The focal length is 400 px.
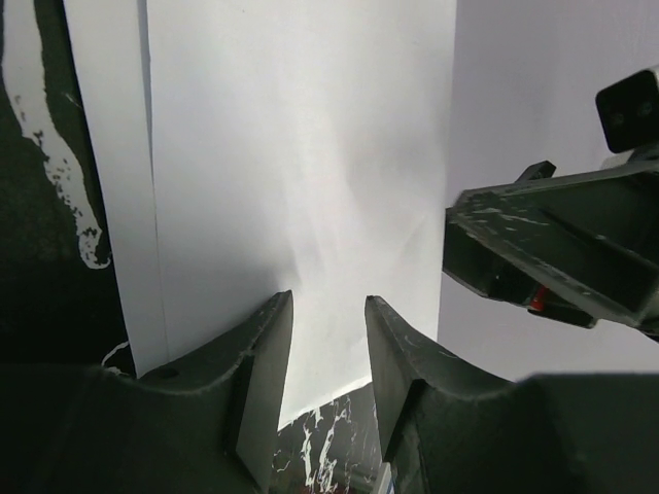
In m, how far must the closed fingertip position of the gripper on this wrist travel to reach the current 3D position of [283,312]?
0.023

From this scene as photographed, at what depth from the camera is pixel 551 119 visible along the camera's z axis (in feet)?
1.228

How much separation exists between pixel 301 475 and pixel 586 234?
17.2 cm

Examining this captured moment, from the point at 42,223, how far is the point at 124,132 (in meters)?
0.023

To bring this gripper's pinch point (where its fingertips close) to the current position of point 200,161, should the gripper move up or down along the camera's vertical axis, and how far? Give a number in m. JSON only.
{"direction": "up", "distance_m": 0.041}

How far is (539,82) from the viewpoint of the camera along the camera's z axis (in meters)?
0.364

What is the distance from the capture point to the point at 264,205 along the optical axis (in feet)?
0.405

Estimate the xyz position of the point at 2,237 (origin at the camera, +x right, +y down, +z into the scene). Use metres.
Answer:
(-0.049, -0.002, 0.059)

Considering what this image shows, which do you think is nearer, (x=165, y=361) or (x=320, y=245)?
(x=165, y=361)

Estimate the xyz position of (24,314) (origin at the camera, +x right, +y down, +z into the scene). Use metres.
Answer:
(-0.050, 0.010, 0.064)

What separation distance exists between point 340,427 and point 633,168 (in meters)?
0.209

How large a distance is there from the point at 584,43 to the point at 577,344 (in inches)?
12.89

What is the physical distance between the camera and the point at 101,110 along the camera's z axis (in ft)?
0.231

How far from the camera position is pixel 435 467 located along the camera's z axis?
64 millimetres

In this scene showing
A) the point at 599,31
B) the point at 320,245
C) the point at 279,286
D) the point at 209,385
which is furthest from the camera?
the point at 599,31

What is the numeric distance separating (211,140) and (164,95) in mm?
17

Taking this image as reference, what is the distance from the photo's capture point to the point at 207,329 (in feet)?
0.361

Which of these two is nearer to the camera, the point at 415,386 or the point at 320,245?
the point at 415,386

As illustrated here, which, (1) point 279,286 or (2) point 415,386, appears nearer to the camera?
(2) point 415,386

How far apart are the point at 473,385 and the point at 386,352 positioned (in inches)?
1.32

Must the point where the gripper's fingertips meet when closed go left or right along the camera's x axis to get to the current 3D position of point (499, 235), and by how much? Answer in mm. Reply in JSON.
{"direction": "right", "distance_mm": 68}

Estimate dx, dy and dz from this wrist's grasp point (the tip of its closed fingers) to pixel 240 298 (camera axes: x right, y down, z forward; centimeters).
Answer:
(-2.6, -0.5, -2.8)

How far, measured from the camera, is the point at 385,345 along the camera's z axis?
0.102m

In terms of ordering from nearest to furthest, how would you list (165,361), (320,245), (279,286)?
(165,361)
(279,286)
(320,245)

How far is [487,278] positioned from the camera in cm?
25.6

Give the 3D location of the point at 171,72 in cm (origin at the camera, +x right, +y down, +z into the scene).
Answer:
(-3.3, -3.7, 8.3)

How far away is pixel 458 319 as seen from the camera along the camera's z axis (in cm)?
51.2
